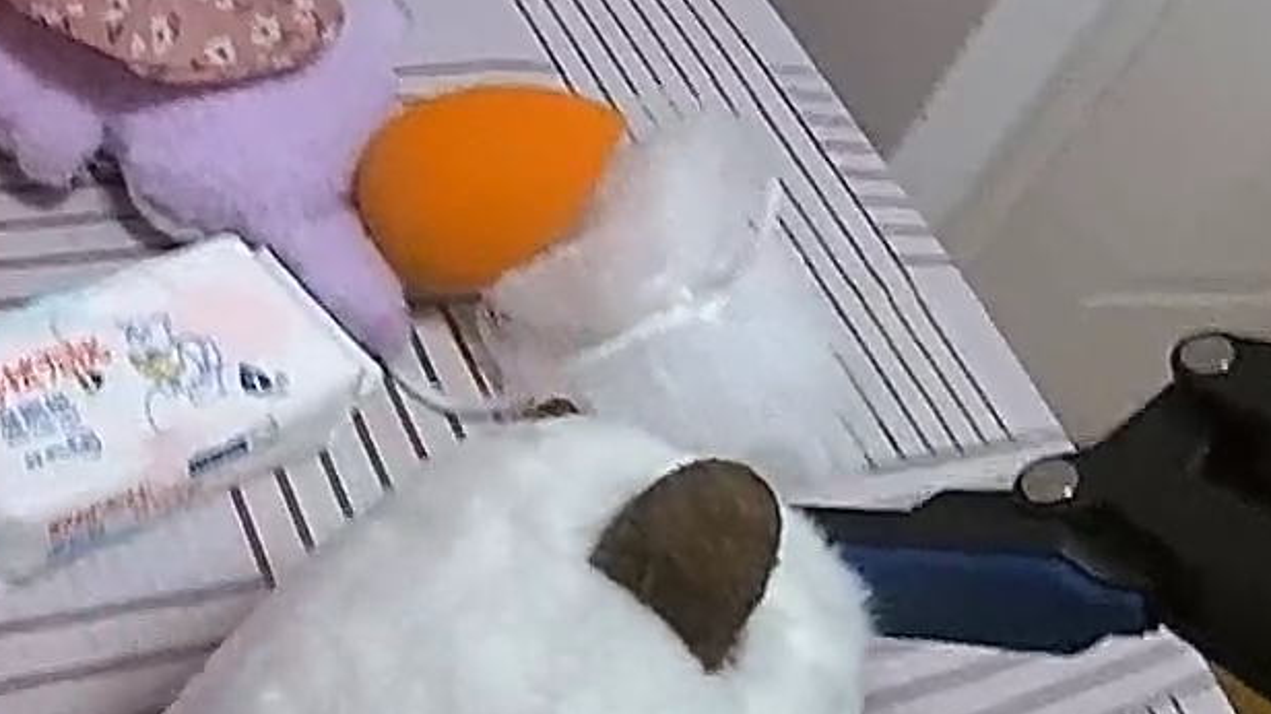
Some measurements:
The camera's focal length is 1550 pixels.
Q: If the fingers spread to 1.6 cm, is the orange sponge narrow enough for them? Answer yes or no.
A: No
Q: Which way in the image, up or down, should the robot move the tissue pack to put it at the purple plush?
A: up
Q: How must the purple plush at <223, 151> translate in the camera frame (left/right, up/down, forward/back) to arrive where the orange sponge at <496, 188> is? I need it in centimetres. No need to be exact. Use signs: + is right and down and forward.
A: (+5, +1, +0)
